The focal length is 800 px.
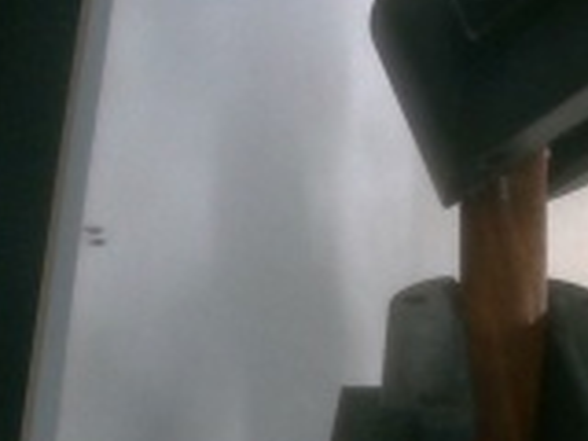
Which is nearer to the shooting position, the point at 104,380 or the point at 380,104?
the point at 104,380

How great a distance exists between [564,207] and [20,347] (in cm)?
10.2

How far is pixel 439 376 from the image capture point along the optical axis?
7.7cm

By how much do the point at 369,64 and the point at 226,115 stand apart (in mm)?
30

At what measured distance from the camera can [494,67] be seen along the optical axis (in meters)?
0.069

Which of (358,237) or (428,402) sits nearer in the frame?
(428,402)

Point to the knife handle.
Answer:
(501, 306)

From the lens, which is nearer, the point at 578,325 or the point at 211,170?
the point at 578,325

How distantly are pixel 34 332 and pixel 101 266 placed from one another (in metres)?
0.012

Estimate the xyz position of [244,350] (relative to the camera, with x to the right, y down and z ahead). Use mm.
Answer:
(-7, 20, 121)

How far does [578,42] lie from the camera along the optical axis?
7.2 centimetres

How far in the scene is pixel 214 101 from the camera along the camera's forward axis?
5.10 inches

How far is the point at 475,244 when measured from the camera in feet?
0.279

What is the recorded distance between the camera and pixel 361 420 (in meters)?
0.075

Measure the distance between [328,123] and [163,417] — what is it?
0.181 feet

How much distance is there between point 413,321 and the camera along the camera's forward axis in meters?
0.088

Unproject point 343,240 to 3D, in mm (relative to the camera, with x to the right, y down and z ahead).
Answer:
(9, 3, 133)

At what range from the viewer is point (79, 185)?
0.119 metres
